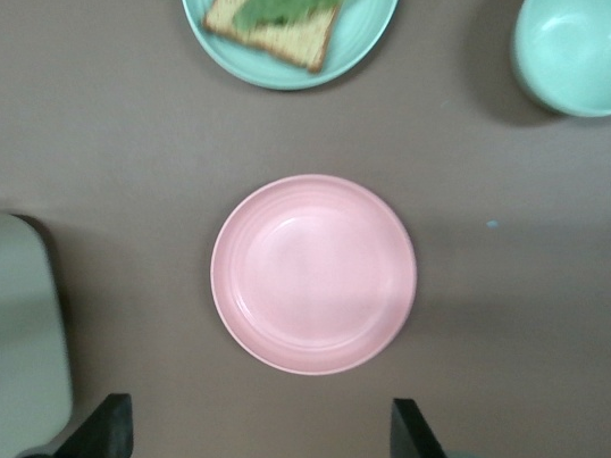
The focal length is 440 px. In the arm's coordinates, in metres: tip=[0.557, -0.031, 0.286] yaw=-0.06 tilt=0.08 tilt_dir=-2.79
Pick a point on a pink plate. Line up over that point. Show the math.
Pink plate: at (315, 273)
Going straight down, the gripper lands at: (300, 281)
Offset right in the picture ≈ 0.015 m
Offset up in the picture ≈ 0.009 m
Picture right, in the arm's axes = (cos(yaw), sin(yaw)) = (cos(-0.06), sin(-0.06)) = (0.998, -0.060)
Picture up, in the arm's axes = (-sin(yaw), cos(yaw)) = (0.060, 0.998)
Move = offset right · picture right + offset up · picture up = 0.015 · (0.998, -0.060) + 0.009 · (0.060, 0.998) = (0.016, 0.008) m
New position = tip + move = (0.557, -0.031) + (0.016, 0.008) = (0.573, -0.023) m
Length of the move = √(0.016² + 0.008²) = 0.018 m
Lined up already (within 0.02 m)? 0.018 < 0.02, so yes
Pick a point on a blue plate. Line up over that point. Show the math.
Blue plate: at (366, 14)
Going straight down, the gripper lands at: (300, 281)
Offset right in the picture ≈ 0.066 m
Offset up in the picture ≈ 0.251 m
Picture right, in the arm's axes = (cos(yaw), sin(yaw)) = (cos(-0.06), sin(-0.06)) = (0.998, -0.060)
Picture up, in the arm's axes = (-sin(yaw), cos(yaw)) = (0.060, 0.998)
Move = offset right · picture right + offset up · picture up = 0.066 · (0.998, -0.060) + 0.251 · (0.060, 0.998) = (0.081, 0.247) m
New position = tip + move = (0.557, -0.031) + (0.081, 0.247) = (0.638, 0.216) m
Length of the move = √(0.081² + 0.247²) = 0.260 m
Lined up already (within 0.02 m)? 0.260 ≥ 0.02, so no
